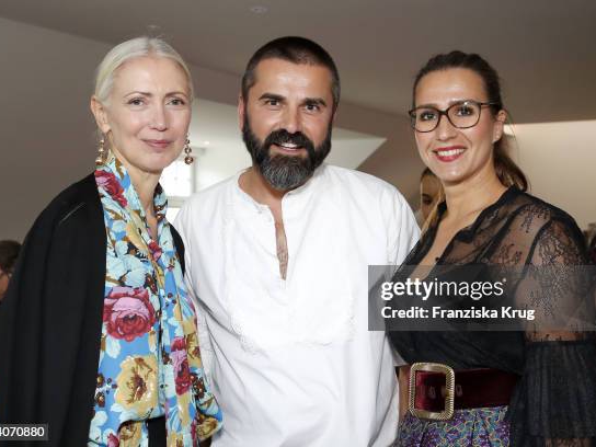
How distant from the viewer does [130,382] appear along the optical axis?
5.22 feet

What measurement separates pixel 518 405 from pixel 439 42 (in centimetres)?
587

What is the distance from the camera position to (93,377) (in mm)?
1539

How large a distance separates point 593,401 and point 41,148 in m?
6.05

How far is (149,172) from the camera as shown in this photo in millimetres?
1858

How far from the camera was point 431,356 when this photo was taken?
1.82 metres

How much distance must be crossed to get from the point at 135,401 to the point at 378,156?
1096cm

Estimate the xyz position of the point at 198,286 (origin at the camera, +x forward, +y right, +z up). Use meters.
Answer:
(2.24, -0.30, -0.19)

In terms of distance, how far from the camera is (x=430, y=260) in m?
1.97

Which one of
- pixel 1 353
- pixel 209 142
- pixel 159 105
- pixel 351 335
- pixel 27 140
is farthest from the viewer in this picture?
pixel 209 142

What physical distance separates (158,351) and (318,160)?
841 mm

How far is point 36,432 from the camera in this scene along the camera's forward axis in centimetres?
149

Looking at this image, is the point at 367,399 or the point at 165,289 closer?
the point at 165,289

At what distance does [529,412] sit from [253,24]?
5.29m

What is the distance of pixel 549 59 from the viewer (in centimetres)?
783

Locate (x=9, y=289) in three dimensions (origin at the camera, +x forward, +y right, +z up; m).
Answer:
(1.55, -0.61, -0.14)

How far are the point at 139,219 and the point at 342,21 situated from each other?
498 cm

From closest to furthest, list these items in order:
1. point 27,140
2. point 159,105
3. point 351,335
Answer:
point 159,105, point 351,335, point 27,140

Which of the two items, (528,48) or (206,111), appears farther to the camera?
(206,111)

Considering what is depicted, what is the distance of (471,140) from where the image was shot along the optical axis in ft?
6.18

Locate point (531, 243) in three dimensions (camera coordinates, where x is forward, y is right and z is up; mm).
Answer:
(1625, 520, -45)

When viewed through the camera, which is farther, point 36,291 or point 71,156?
point 71,156

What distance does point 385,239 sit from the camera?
7.33ft
